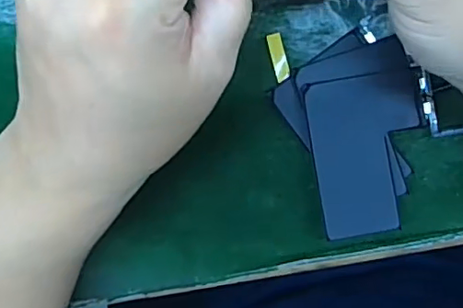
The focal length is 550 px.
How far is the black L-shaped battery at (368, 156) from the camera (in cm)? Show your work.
Edge pixels: (363, 76), (361, 236)
Real span ≈ 7.8 cm
Apparent span = sqrt((363 - 361)^2 + (236 - 76)^2) = 160 px
Distance = focal length * real span / apparent span = 550 * 7.8 / 160 = 26.8 cm
